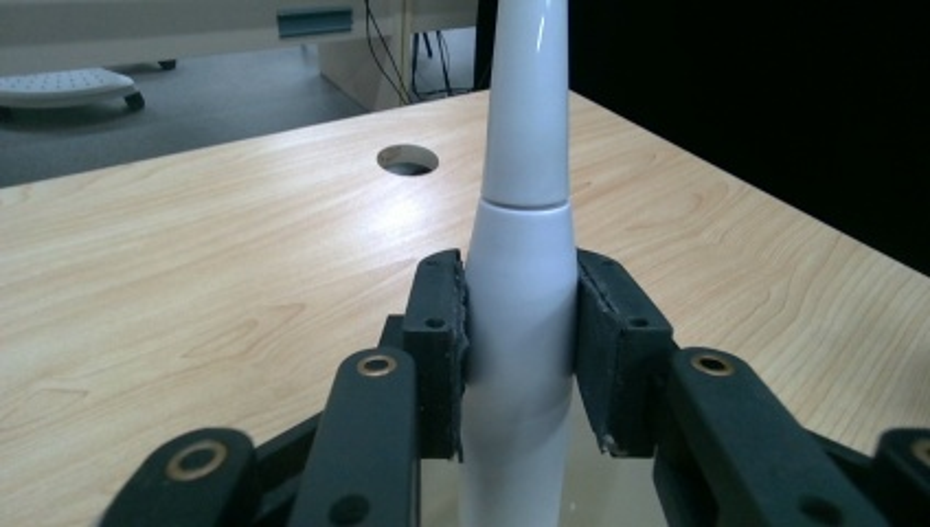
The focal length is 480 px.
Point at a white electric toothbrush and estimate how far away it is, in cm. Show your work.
Pixel: (520, 264)
Endpoints: (468, 262), (575, 264)
Apparent span = sqrt((575 - 468)**2 + (264 - 262)**2) = 107 px
Actual span ~ 2.1 cm
Depth = focal length * actual span / apparent span = 480 * 2.1 / 107 = 9.4 cm
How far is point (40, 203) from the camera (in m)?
0.29
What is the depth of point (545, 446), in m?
0.10
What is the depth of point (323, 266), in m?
0.28
